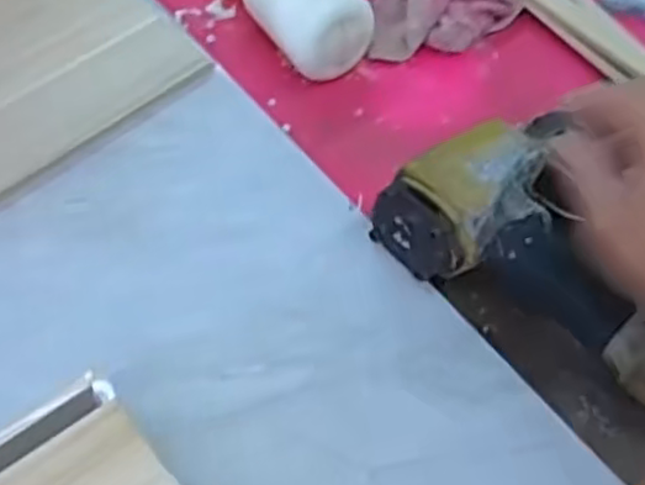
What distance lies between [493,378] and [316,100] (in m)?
0.239

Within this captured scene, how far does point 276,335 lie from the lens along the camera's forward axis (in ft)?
1.458

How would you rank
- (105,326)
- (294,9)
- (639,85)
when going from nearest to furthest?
(639,85) → (105,326) → (294,9)

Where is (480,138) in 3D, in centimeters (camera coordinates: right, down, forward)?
(9.5, -6.3, 48.3)

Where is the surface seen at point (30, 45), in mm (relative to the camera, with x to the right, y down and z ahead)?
(-206, -139, 554)

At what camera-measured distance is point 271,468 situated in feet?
1.329

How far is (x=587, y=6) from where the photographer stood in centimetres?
61.6

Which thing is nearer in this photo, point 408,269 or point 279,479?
point 279,479

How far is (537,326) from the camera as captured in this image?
0.469 meters

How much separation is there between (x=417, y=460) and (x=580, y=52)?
1.126ft

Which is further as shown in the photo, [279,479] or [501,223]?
[501,223]

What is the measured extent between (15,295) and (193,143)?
5.72 inches

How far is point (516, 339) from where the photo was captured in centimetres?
46.8

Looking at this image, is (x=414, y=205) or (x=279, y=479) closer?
(x=279, y=479)

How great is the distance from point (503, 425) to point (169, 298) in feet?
0.639

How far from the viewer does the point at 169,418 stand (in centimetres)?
41.2

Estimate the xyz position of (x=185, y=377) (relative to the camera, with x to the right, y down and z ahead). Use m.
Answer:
(-0.073, 0.072, 0.427)

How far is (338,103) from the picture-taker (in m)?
0.571

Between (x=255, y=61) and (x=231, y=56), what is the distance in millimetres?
19

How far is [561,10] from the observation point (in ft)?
2.011

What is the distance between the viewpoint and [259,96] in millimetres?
565

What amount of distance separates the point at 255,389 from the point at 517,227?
0.172 meters

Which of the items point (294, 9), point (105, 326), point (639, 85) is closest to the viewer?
point (639, 85)
